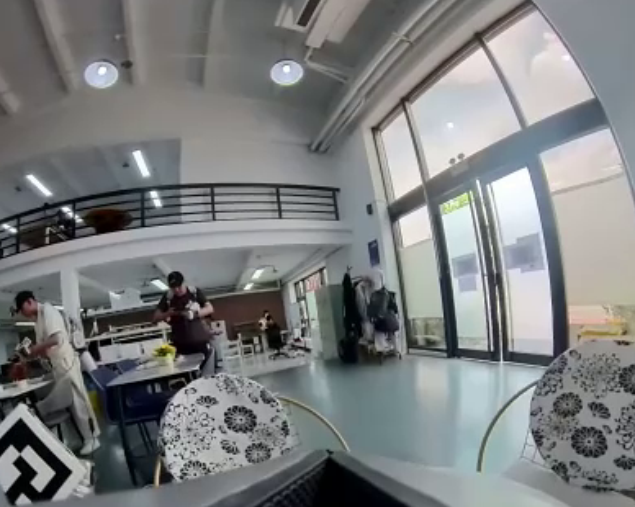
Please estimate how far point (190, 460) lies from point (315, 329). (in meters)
4.60 meters

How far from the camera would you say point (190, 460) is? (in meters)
0.46 meters

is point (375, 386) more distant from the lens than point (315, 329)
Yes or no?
no

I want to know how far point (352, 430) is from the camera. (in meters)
1.59 meters

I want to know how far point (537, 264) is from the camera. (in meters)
2.14 meters

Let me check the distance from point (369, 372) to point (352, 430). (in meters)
1.54 meters

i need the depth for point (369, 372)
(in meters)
3.05 meters

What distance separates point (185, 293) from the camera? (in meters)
2.48 meters

